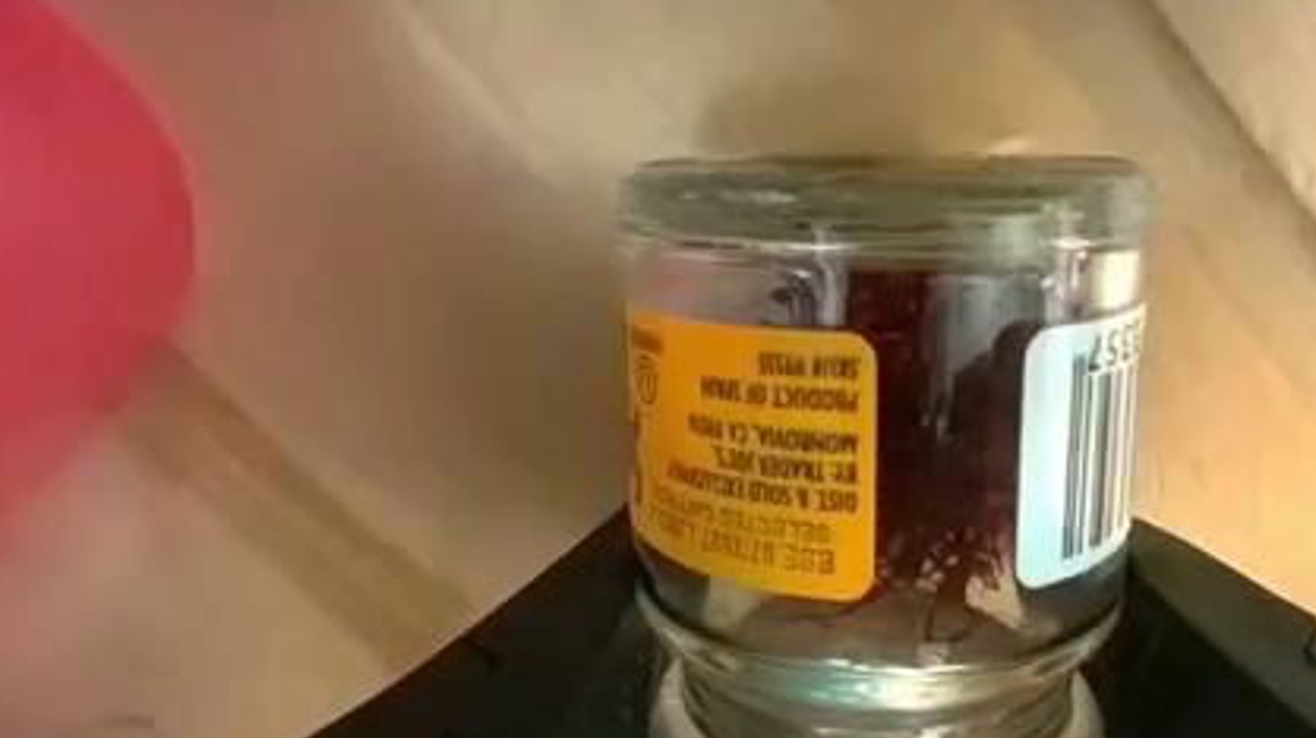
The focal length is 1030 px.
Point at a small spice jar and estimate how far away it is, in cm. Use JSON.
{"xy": [888, 304], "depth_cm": 6.9}
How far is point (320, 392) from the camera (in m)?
0.111
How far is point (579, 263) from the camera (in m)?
0.106
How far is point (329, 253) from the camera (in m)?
0.107
